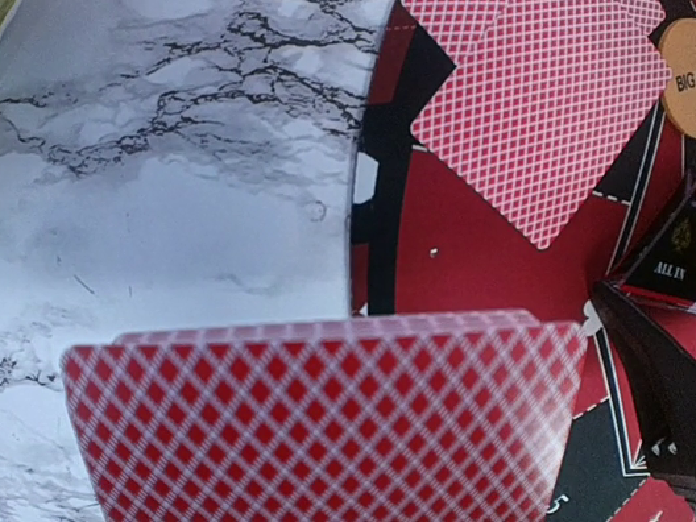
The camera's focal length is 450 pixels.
Q: What's the depth to pixel (x=479, y=235)?
A: It's about 5.5 inches away.
Q: how far away is pixel (x=61, y=469) from the camera in this shot
A: Roughly 6.0 inches.
Q: Tell me the distance from the viewpoint to pixel (x=99, y=166).
A: Close to 4.8 inches.
Q: depth of pixel (x=255, y=44)
A: It's 4.6 inches away.
Q: distance camera pixel (x=422, y=153)
A: That's 5.1 inches.
Q: Say the depth of pixel (x=633, y=117).
A: That's 5.2 inches.
Q: distance camera pixel (x=369, y=210)
A: Depth: 5.3 inches.
